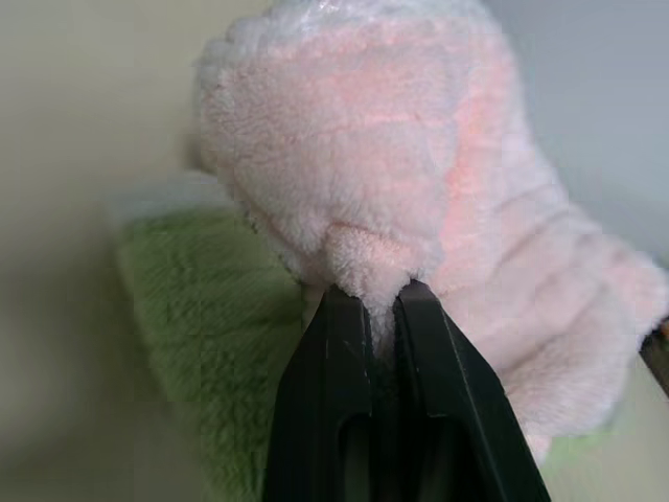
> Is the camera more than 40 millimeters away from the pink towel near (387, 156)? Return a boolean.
True
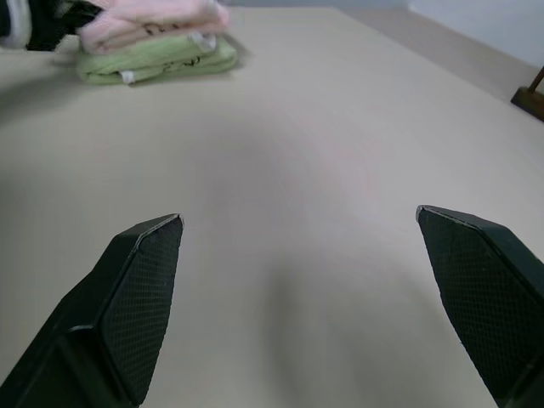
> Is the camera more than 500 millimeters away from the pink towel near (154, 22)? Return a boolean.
False
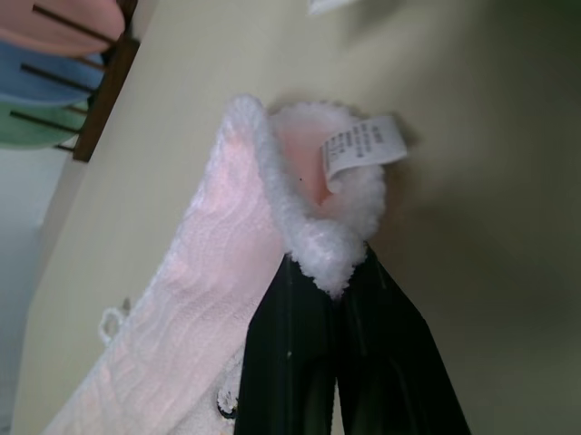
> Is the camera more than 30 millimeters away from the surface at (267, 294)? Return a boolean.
True
